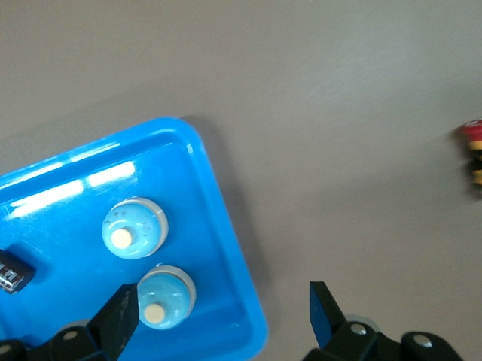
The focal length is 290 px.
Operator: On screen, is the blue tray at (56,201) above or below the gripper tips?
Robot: above
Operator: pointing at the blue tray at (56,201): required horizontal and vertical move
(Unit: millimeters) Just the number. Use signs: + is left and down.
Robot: 194, -20
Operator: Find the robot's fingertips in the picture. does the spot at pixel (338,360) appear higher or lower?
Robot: lower
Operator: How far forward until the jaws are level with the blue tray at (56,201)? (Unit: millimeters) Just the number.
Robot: 160
